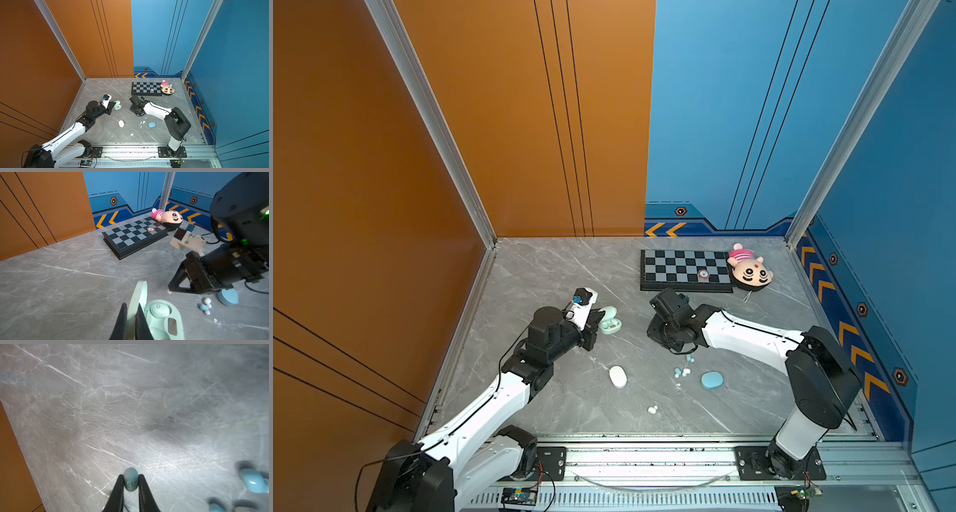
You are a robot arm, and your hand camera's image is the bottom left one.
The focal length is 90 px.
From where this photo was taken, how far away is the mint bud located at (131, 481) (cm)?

The camera is 8.5 cm from the mint bud located at (131, 481).

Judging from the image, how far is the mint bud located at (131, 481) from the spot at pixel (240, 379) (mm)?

Somewhere around 136 mm.

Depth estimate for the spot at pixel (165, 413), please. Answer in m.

It's about 0.124 m away.

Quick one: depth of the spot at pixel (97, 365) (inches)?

It's roughly 6.2 in from the lens.

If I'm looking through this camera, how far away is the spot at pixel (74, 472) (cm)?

Somewhere near 25.3 cm.

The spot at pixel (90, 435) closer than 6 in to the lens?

No.

